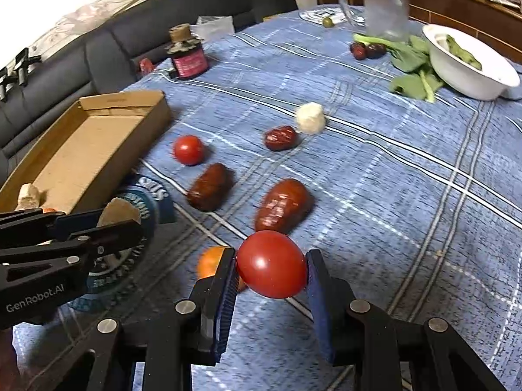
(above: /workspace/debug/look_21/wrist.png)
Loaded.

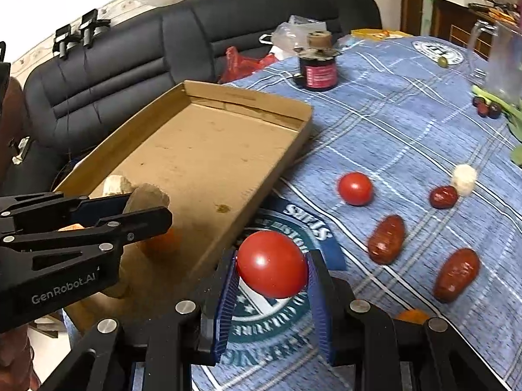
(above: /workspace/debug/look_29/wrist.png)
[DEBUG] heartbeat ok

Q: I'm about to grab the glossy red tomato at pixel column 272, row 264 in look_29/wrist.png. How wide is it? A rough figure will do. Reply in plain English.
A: Width-wise, the glossy red tomato at pixel column 272, row 264 in look_29/wrist.png comes in at 33 mm.
